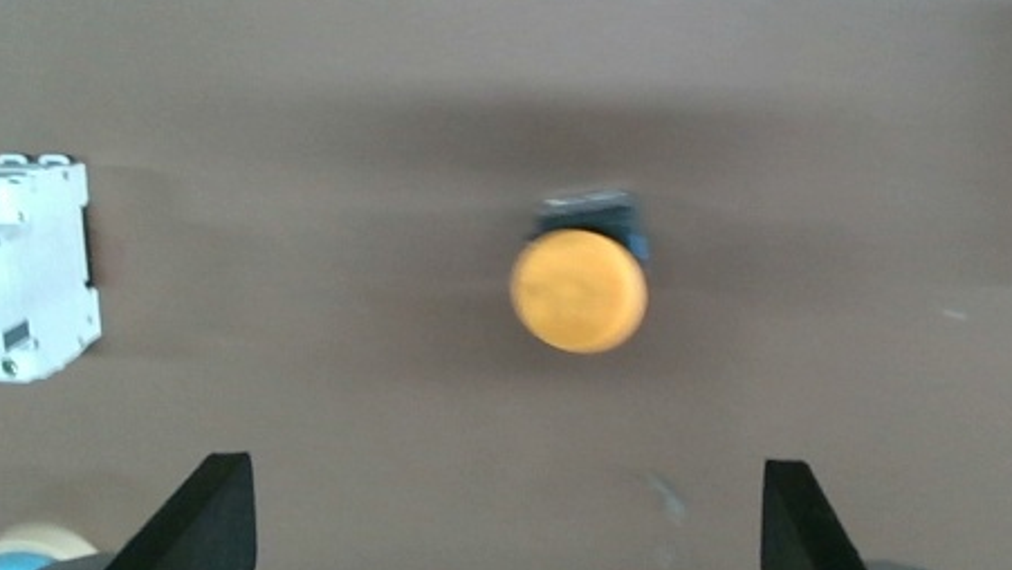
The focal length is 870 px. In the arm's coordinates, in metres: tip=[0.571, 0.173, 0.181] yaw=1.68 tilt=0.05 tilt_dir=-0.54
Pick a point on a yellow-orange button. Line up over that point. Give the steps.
Yellow-orange button: pixel (580, 290)
Going straight down, the gripper lands at: (545, 303)
Offset right in the picture ≈ 0.011 m
Offset up in the picture ≈ 0.005 m
Picture right, in the arm's axes = (cos(yaw), sin(yaw)) = (cos(1.68), sin(1.68)) = (-0.109, 0.994)
Picture up, in the arm's axes = (-sin(yaw), cos(yaw)) = (-0.994, -0.109)
Move = offset right × picture right + offset up × picture up = 0.011 × (-0.109, 0.994) + 0.005 × (-0.994, -0.109) = (-0.006, 0.010) m
Goal = tip + move = (0.571, 0.173) + (-0.006, 0.010) = (0.565, 0.183) m
Length of the move = √((-0.006)² + 0.010²) = 0.012 m
Lined up before moving (within 0.02 m)? 0.012 < 0.02, so yes
